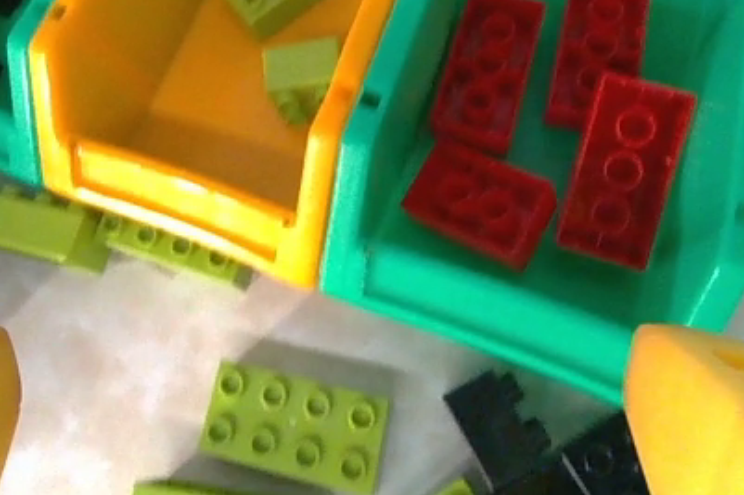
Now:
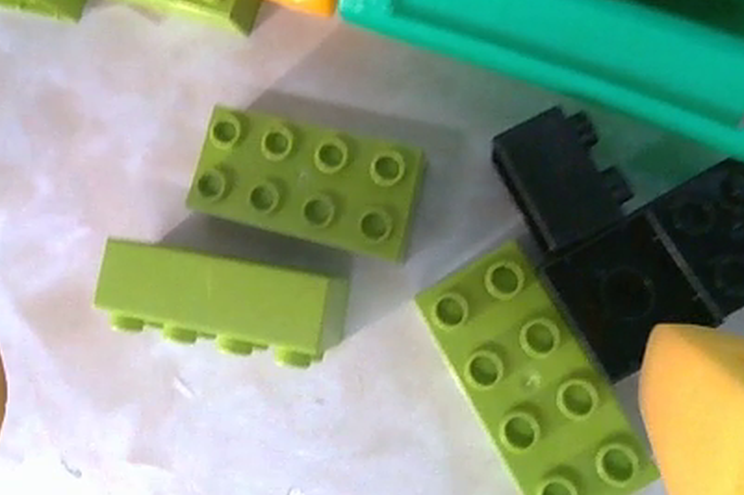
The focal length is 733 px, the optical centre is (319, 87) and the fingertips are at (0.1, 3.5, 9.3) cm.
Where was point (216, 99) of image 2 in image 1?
[220, 349]
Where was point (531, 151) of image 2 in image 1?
[471, 409]
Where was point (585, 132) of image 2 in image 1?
[511, 390]
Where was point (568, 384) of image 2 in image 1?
out of view
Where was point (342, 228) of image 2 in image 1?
[326, 469]
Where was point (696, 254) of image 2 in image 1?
[602, 494]
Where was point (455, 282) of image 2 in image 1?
out of view
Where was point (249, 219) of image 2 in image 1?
[250, 460]
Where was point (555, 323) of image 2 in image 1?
out of view
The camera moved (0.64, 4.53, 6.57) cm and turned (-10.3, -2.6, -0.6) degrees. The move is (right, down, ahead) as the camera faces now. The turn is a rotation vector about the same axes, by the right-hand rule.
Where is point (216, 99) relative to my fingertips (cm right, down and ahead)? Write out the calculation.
Same point in image 1: (220, 349)
Lens distortion: small
Without the rotation = (220, 349) rotated by (10.3, 2.6, 0.6) degrees = (256, 206)
Disparity in y = 206 - 99 = 107 px
Pixels from centre = 206 - 87 = 119 px
Depth = (focal length × move down - pixels from centre × move ahead) / disparity = (733 × 4.53 - 119 × 6.57) / 107 = (3320.49 - 781.83) / 107 = 2538.66 / 107 = 23.7 cm
Right of the camera = (x - centre x) × depth / focal length = (216 - 319) × 23.7 / 733 = -3.3 cm
Down from the camera = (y - centre y) × depth / focal length = (99 - 87) × 23.7 / 733 = 0.4 cm
Offset = (right, down, depth) - fingertips = (-3.3, 0.4, 23.7) - (0.1, 3.5, 9.3) = (-3.4, -3.1, 14.4) cm
If I closed now, would that point be between the fingertips? no
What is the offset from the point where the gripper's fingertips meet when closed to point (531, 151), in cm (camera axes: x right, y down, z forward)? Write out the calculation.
Same point in image 1: (471, 409)
Lens distortion: small
Without the rotation = (471, 409) rotated by (10.3, 2.6, 0.6) degrees = (493, 266)
Disparity in y = 266 - 151 = 115 px
Pixels from centre = 266 - 87 = 179 px
Depth = (focal length × move down - pixels from centre × move ahead) / disparity = (733 × 4.53 - 179 × 6.57) / 115 = (3320.49 - 1176.03) / 115 = 2144.46 / 115 = 18.6 cm
Right of the camera = (x - centre x) × depth / focal length = (531 - 319) × 18.6 / 733 = 5.4 cm
Down from the camera = (y - centre y) × depth / focal length = (151 - 87) × 18.6 / 733 = 1.6 cm
Offset = (right, down, depth) - fingertips = (5.4, 1.6, 18.6) - (0.1, 3.5, 9.3) = (5.3, -1.9, 9.3) cm
If I closed now, would that point be between the fingertips? no
